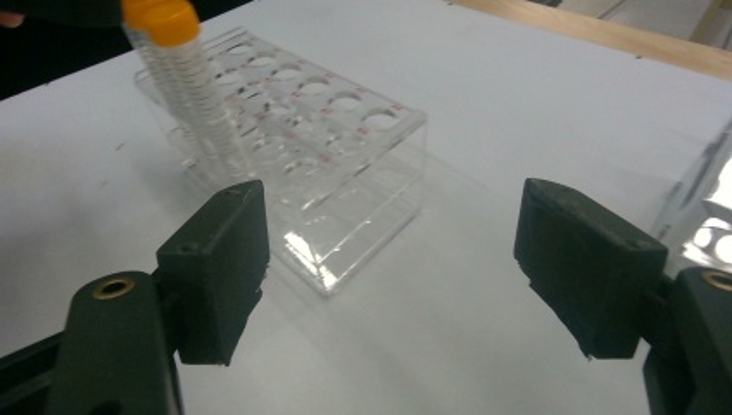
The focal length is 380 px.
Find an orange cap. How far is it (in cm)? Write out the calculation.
Location: (171, 25)
Edges: (144, 27), (197, 20)
Size in pixels = sqrt((197 - 144)^2 + (27 - 20)^2) = 53 px
True size: about 2.0 cm
Distance = focal length * true size / size in pixels = 380 * 2.0 / 53 = 14.3 cm
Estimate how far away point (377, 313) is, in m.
0.191
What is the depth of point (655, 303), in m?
0.069
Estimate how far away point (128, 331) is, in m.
0.057
